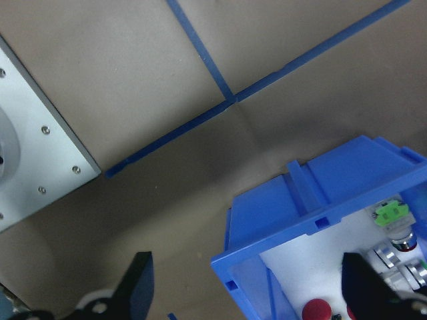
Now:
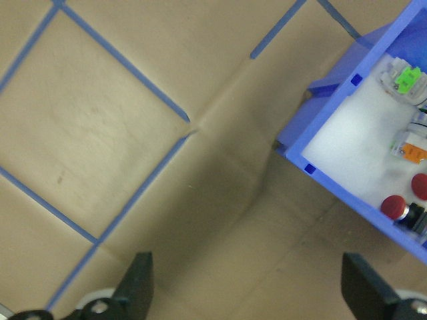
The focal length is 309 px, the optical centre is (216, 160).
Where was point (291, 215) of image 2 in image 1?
out of view
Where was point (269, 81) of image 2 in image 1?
out of view
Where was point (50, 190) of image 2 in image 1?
[208, 27]
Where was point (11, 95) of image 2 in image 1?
out of view
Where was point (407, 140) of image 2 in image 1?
out of view
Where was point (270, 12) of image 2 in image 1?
out of view
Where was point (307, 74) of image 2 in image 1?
out of view
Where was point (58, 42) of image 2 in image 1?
out of view
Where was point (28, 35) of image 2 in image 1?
out of view
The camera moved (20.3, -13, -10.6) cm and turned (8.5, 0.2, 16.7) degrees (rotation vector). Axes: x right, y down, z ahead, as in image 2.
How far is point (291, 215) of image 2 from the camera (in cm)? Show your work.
In image 1: out of view, so can't triangulate
Depth ~ 46.3 cm
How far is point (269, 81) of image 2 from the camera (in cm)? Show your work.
In image 1: out of view, so can't triangulate
Depth ~ 42.7 cm
